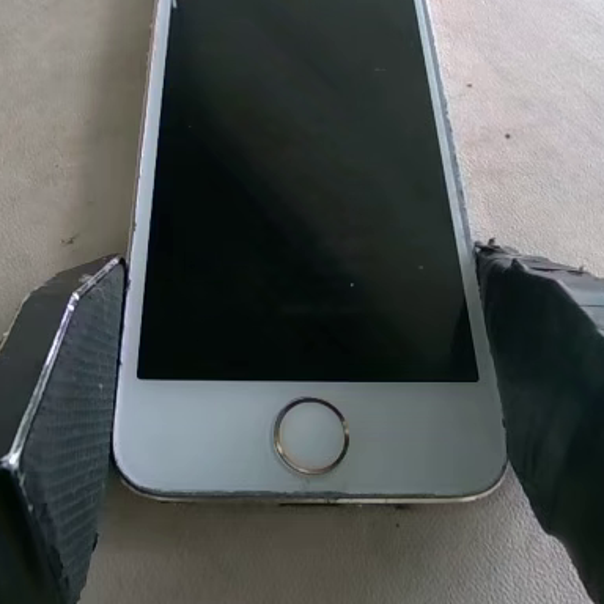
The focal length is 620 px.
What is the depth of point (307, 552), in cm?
8.6
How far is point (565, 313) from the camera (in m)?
0.074
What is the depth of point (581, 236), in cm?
11.4
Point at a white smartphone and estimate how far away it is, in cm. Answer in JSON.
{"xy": [305, 364], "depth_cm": 9.1}
